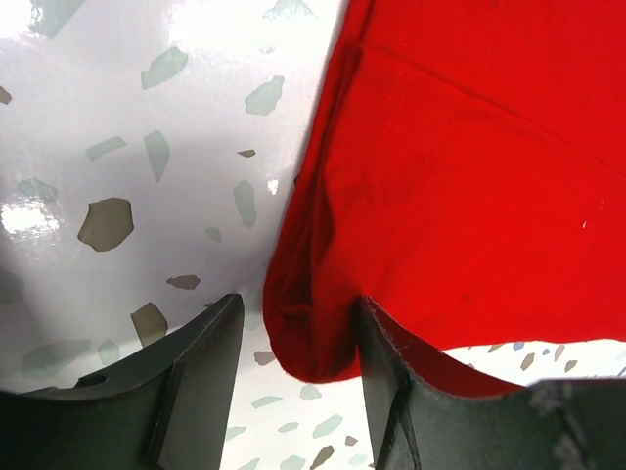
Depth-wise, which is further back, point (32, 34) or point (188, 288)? point (188, 288)
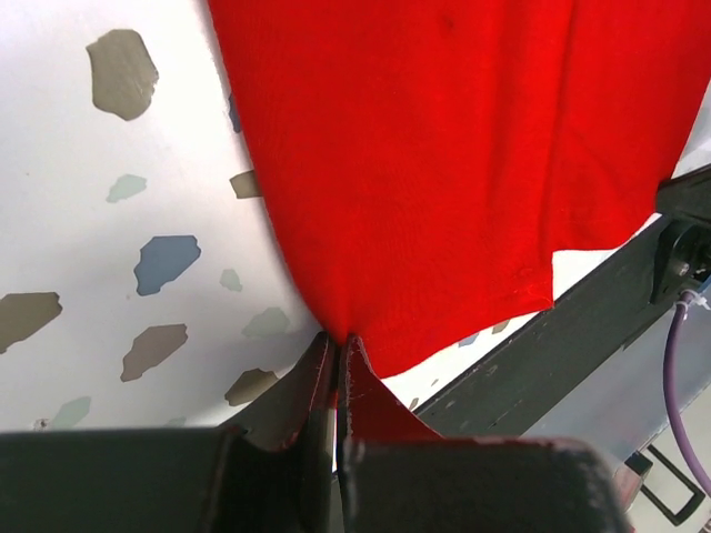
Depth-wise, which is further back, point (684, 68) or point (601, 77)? point (684, 68)
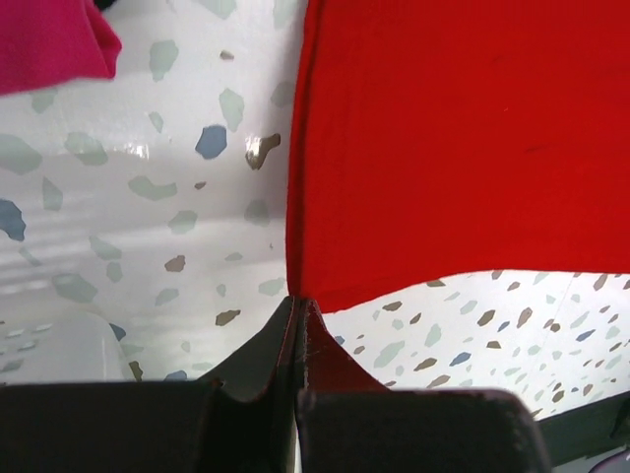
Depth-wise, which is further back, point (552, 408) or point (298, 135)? point (552, 408)
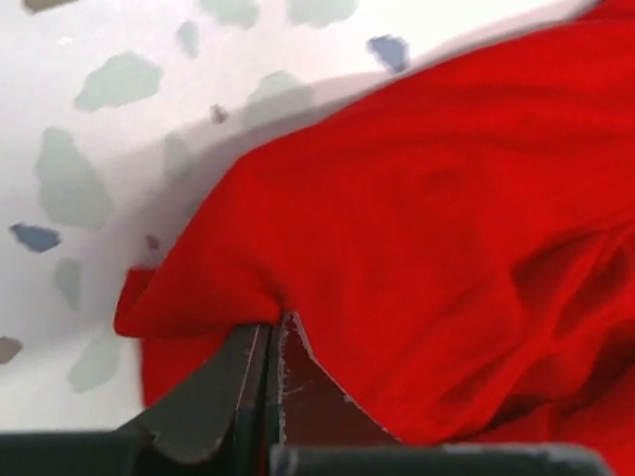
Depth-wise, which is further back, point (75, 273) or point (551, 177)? point (551, 177)
